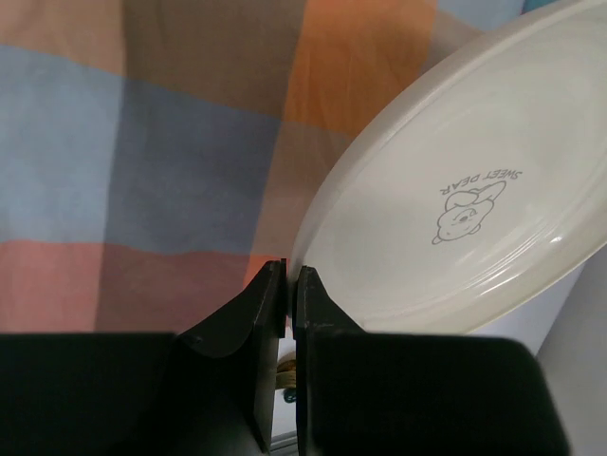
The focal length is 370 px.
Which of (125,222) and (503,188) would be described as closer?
(503,188)

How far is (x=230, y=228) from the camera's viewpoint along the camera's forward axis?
0.266 metres

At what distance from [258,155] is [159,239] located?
8.6 cm

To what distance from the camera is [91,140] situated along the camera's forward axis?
197 mm

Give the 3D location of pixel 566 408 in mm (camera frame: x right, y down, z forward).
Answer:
(491, 331, 688)

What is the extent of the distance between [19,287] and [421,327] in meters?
0.237

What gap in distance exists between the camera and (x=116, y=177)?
0.213 metres

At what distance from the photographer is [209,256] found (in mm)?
267

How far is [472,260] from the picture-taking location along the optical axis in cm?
21.5

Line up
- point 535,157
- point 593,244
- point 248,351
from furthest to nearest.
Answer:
point 593,244
point 535,157
point 248,351

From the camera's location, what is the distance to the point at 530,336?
620mm

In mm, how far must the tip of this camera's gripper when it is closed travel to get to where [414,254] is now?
74

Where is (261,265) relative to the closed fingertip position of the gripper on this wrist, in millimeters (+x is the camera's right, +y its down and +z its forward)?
(-27, 10, 141)

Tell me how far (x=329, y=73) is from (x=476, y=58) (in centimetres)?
16.4

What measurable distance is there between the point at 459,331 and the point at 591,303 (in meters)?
0.588

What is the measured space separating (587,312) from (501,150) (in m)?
0.674

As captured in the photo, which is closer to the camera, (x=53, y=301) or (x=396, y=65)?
(x=53, y=301)

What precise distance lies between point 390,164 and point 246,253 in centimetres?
16.7

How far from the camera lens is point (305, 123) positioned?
25.7 centimetres

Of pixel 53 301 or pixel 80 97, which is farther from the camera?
pixel 53 301

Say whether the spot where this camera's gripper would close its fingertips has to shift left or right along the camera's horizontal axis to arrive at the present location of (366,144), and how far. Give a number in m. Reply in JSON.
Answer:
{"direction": "right", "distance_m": 0.024}

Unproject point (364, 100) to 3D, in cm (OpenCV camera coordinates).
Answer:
(4.5, -9.6, 27.1)

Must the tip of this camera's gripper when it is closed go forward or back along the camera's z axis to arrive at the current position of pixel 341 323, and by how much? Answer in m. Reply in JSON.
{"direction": "back", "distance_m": 0.062}

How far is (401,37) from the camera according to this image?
0.263m

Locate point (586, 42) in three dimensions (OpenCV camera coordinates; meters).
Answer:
(0.092, -0.062, 0.121)

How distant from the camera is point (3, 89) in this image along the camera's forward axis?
0.547ft

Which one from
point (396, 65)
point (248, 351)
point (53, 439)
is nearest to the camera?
point (53, 439)
